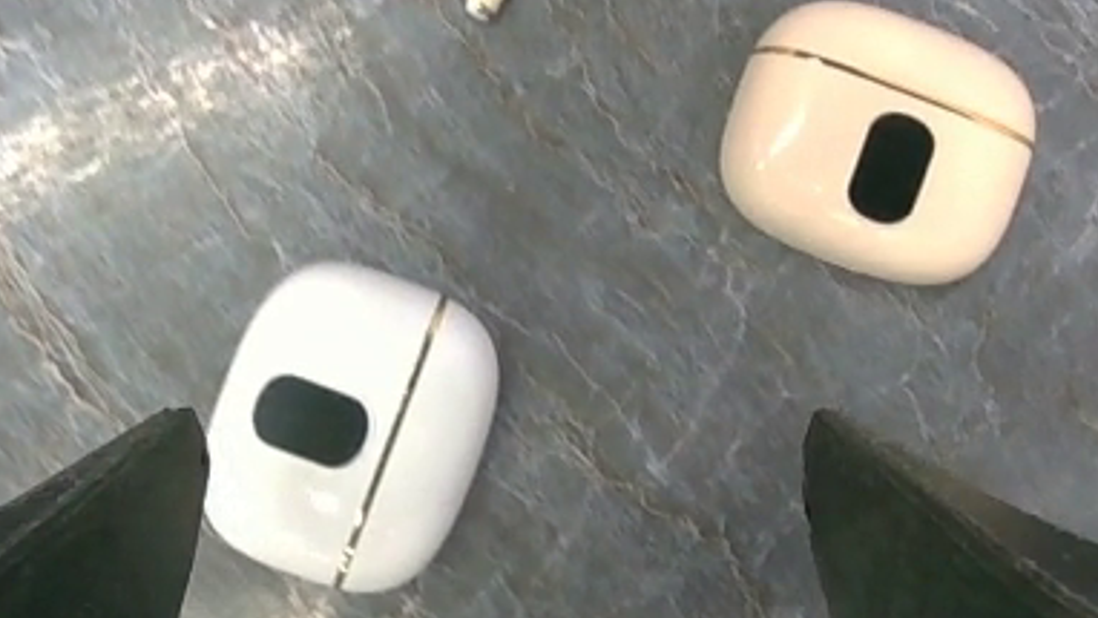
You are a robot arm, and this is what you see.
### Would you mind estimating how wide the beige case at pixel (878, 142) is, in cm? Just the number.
5.2

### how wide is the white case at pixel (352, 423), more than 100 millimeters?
No

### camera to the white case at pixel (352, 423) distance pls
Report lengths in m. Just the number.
0.184

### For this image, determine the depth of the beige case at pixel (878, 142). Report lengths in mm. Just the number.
191

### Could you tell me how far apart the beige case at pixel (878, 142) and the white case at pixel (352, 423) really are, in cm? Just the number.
10.0

